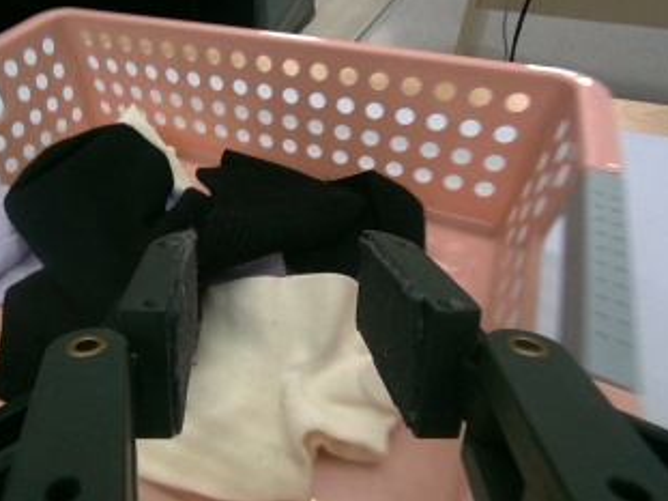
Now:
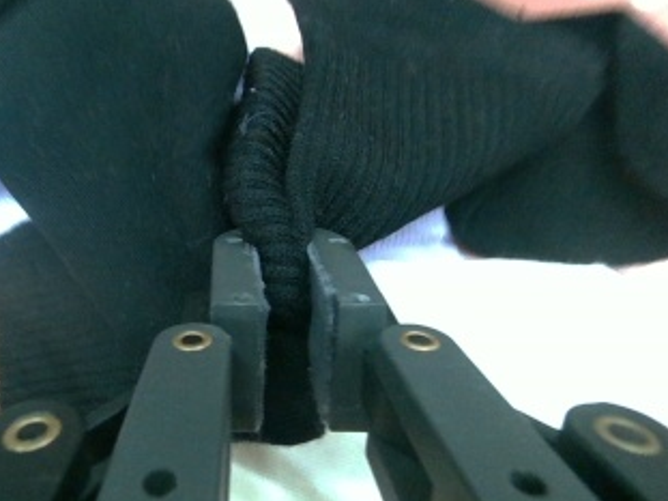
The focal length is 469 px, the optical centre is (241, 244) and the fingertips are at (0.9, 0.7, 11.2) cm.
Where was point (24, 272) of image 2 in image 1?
[32, 298]
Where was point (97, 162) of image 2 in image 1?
[86, 236]
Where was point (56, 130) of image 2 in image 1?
[67, 222]
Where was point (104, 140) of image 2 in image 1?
[92, 226]
